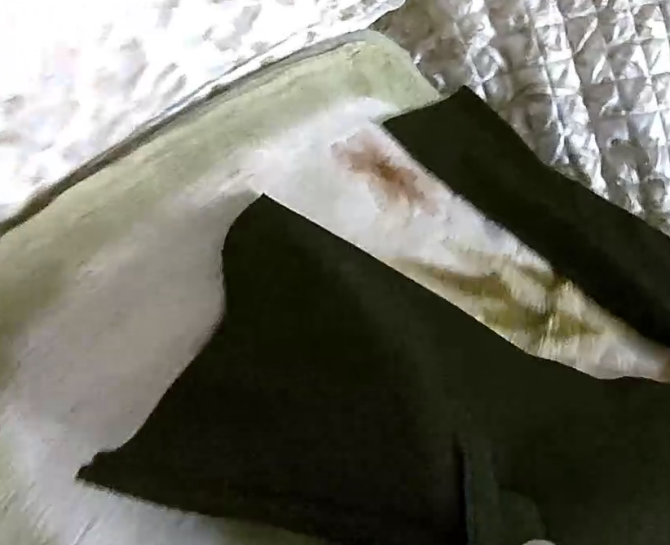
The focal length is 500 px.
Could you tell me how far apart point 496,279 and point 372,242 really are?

7.9 centimeters

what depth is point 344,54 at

36.4 centimeters

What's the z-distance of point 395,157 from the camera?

31.2 centimeters

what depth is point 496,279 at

27.1 centimeters

